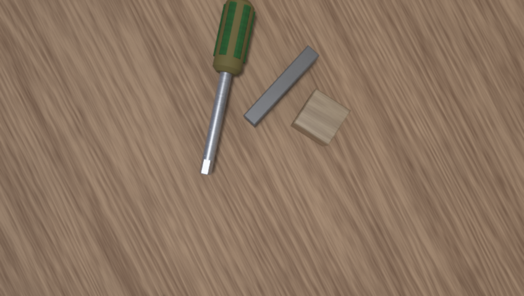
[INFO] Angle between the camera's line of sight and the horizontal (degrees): 89
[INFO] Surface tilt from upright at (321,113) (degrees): 90
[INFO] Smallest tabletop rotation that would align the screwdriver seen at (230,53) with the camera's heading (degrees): 13
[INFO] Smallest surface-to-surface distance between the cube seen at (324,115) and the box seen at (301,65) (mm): 13
